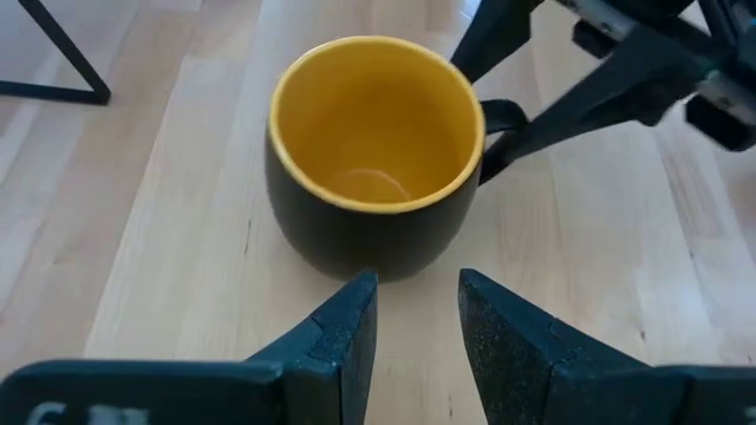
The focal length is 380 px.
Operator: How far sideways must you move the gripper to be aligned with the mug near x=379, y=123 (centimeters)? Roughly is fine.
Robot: left by 1 centimetre
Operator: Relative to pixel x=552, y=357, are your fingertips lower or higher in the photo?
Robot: higher
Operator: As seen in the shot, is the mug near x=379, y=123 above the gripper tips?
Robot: yes
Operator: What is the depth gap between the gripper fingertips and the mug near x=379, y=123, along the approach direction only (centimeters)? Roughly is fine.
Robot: approximately 11 centimetres
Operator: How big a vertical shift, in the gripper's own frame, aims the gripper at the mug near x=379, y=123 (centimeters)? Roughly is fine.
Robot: up by 3 centimetres
